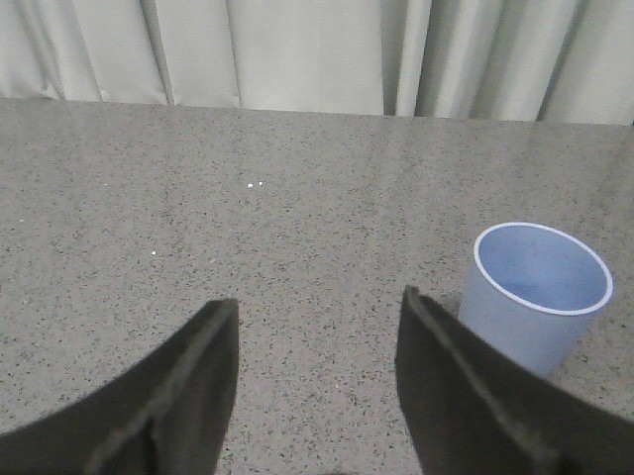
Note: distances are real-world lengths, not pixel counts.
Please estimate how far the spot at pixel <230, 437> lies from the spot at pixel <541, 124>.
574mm
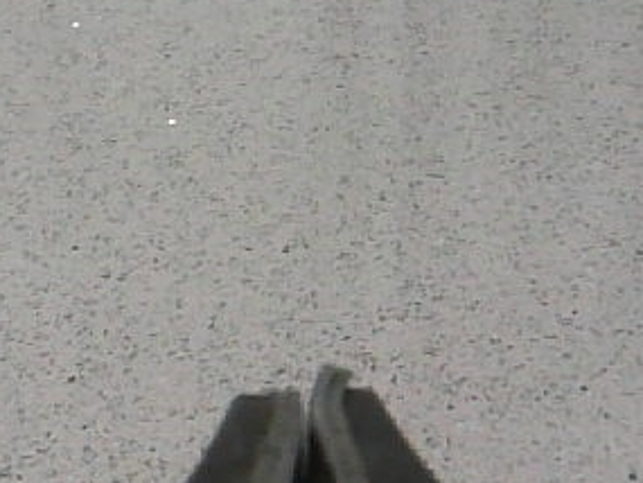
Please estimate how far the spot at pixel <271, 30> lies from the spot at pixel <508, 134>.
135mm
